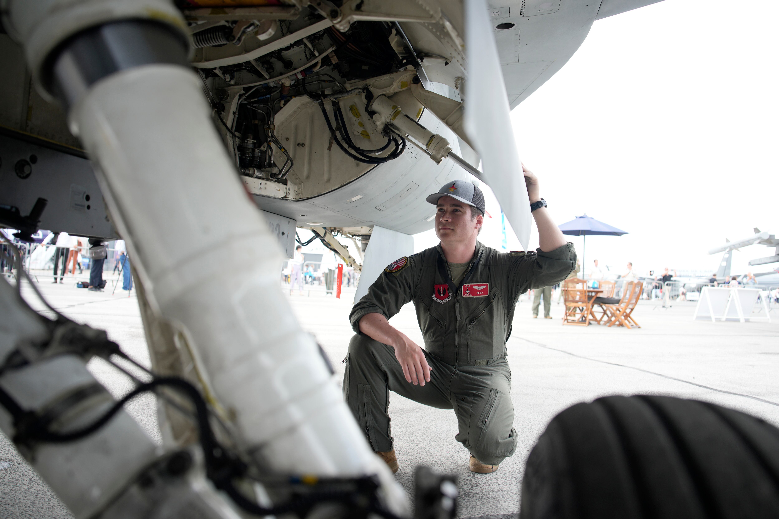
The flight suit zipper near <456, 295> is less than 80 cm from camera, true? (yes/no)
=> no
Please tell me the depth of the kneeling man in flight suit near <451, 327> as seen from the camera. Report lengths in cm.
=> approx. 198.7 cm
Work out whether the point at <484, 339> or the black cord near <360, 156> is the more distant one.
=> the black cord near <360, 156>
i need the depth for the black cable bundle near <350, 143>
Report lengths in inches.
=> approx. 95.2 in
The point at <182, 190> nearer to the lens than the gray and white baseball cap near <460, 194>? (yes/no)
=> yes
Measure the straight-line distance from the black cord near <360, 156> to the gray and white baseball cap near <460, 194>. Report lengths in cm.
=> approx. 62.5 cm
